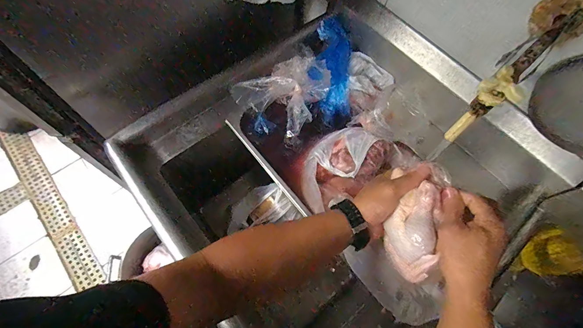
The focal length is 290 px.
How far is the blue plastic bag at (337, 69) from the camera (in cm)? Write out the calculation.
Opposite edges: (333, 15), (333, 126)
True size ≈ 28.9 cm
Size in the image = 126 - 15 = 111 px
Distance from the camera = focal length × true size / size in the image = 290 × 28.9 / 111 = 75.5 cm
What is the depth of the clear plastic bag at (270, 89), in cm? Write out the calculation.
Opposite edges: (231, 87), (299, 133)
True size ≈ 20.2 cm
Size in the image = √((299 - 231)² + (133 - 87)²) = 82 px
Distance from the camera = focal length × true size / size in the image = 290 × 20.2 / 82 = 71.4 cm
